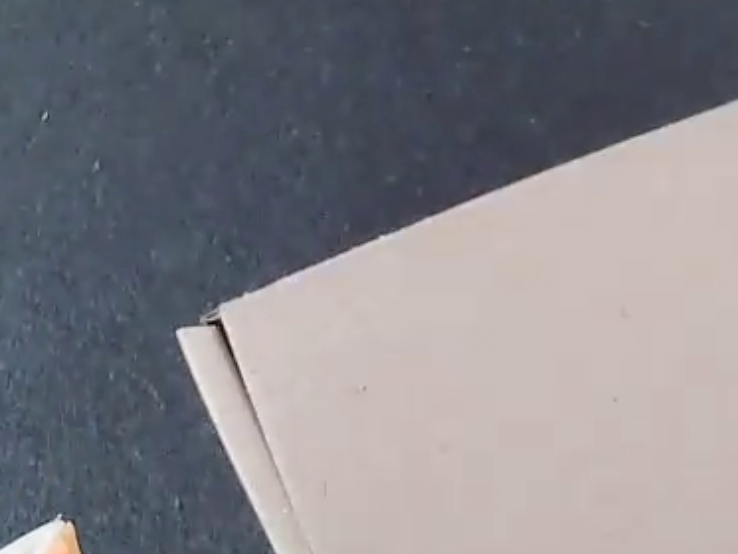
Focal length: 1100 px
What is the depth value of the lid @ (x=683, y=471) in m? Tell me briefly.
0.147m.

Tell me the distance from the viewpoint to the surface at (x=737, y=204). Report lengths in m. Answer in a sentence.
That's 0.162m.

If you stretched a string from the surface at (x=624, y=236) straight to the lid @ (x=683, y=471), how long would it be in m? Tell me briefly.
Straight line: 0.037m.

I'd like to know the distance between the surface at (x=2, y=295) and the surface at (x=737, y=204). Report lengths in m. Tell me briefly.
approx 0.179m

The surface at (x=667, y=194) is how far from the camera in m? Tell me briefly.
Looks like 0.163m.

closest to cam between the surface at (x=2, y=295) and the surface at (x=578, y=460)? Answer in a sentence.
That would be the surface at (x=578, y=460).

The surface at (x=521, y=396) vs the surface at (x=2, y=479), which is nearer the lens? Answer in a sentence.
The nearer one is the surface at (x=521, y=396).

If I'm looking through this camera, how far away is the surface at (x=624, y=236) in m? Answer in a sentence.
Its depth is about 0.161m.

